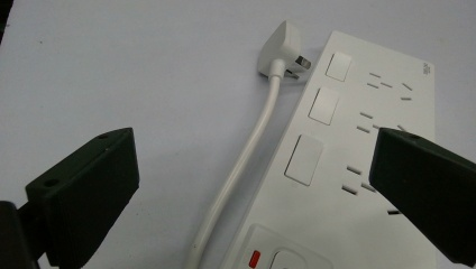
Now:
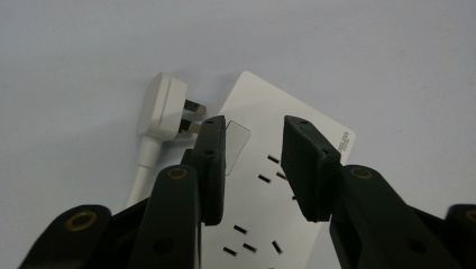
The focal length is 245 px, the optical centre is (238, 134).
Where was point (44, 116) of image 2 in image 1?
[191, 66]
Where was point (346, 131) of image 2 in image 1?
[425, 62]
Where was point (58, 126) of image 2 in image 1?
[201, 71]
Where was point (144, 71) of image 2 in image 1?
[256, 45]
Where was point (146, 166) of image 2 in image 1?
[280, 76]
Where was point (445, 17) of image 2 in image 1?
[466, 20]
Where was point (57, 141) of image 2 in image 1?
[200, 80]
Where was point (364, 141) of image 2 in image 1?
[439, 88]
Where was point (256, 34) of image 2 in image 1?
[329, 29]
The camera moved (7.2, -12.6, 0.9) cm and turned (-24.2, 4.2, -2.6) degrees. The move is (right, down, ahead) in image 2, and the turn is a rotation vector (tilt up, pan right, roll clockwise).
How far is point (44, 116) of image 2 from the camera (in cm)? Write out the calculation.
In image 1: (191, 66)
Lens distortion: small
With the camera's turn undone = (191, 66) rotated by (24.2, -4.2, 2.6) degrees = (164, -76)
Disparity in y = -76 − 116 = -192 px
Pixels from centre = -76 − 134 = -210 px
Depth = (focal length × move down − pixels from centre × move ahead) / disparity = (245 × (-12.6) − (-210) × 0.9) / (-192) = (-3087 − (-189)) / (-192) = -2898 / (-192) = 15.1 cm
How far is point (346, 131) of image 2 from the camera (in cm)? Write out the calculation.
In image 1: (425, 62)
Lens distortion: small
With the camera's turn undone = (425, 62) rotated by (24.2, -4.2, 2.6) degrees = (444, -55)
Disparity in y = -55 − 131 = -186 px
Pixels from centre = -55 − 134 = -189 px
Depth = (focal length × move down − pixels from centre × move ahead) / disparity = (245 × (-12.6) − (-189) × 0.9) / (-186) = (-3087 − (-170.1)) / (-186) = -2916.9 / (-186) = 15.7 cm
